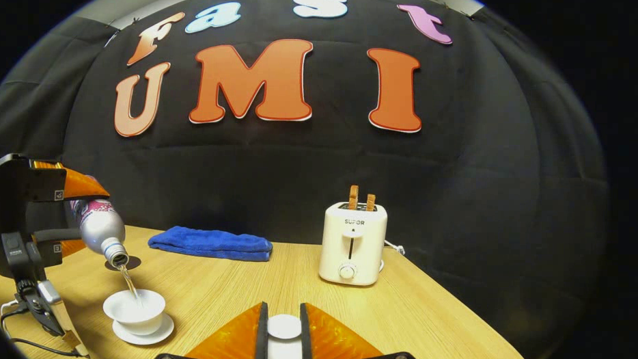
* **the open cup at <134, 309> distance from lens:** 13.9 centimeters.
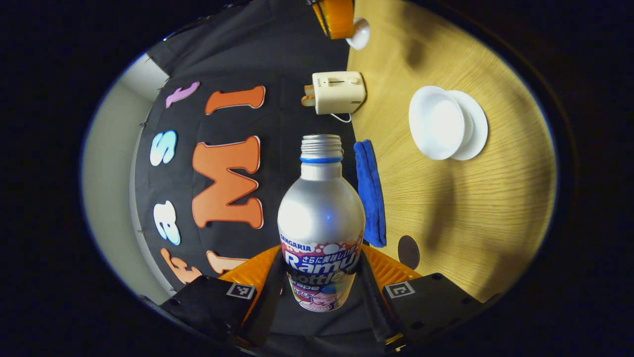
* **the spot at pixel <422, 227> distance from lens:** 20.2 centimeters.
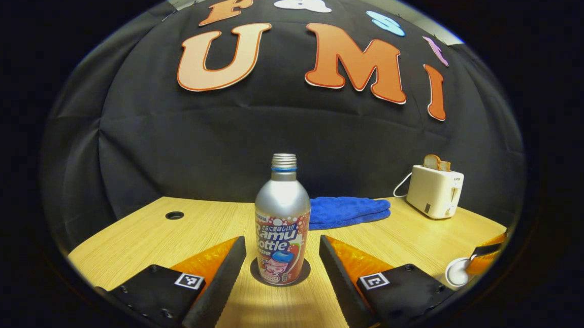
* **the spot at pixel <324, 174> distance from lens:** 50.4 centimeters.
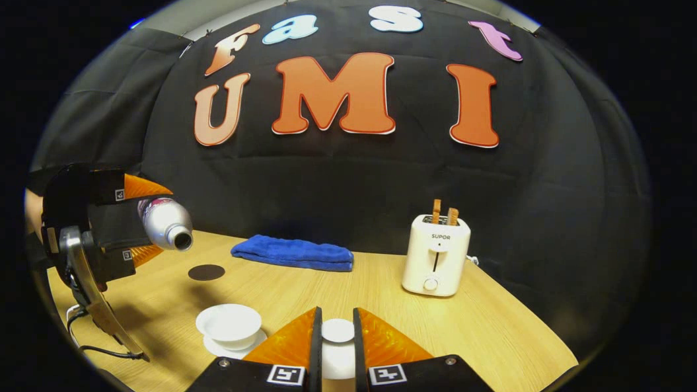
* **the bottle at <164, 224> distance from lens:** 15.8 centimeters.
